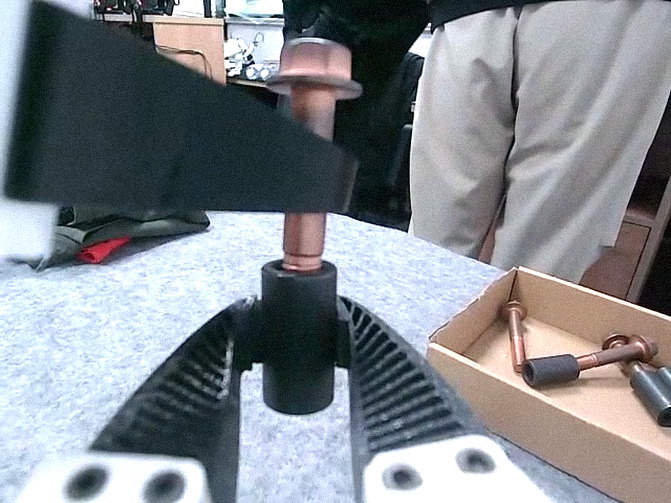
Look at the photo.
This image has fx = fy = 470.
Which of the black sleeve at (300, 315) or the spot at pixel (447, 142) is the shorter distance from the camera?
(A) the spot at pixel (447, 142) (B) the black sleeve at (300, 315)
(B)
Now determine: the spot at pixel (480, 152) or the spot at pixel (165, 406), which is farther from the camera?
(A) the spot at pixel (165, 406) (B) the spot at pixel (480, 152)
(B)
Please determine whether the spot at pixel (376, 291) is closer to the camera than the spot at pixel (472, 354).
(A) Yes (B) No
(B)
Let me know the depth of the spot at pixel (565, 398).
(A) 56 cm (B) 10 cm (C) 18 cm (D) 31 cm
(D)
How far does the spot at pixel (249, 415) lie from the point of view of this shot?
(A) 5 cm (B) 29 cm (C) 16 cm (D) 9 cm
(B)
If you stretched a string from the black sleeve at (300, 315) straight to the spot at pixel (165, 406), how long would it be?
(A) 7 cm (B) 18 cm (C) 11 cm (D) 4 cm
(D)
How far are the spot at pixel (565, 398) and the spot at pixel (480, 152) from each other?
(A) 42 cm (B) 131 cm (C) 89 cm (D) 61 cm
(A)
